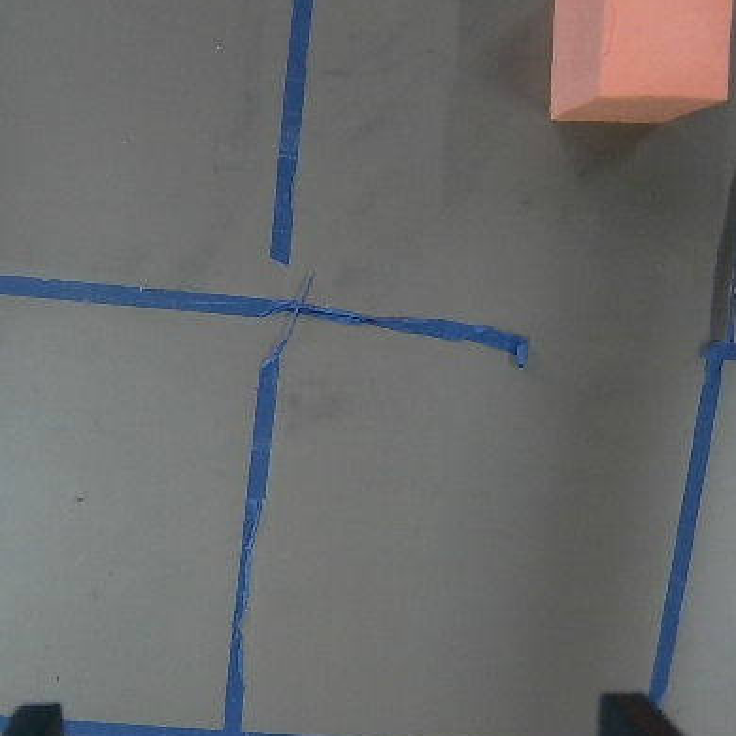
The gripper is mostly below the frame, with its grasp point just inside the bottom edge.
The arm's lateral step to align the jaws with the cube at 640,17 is 15.4 cm right.
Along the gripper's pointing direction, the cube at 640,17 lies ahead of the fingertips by 24.8 cm.
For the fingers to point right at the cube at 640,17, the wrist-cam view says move up.
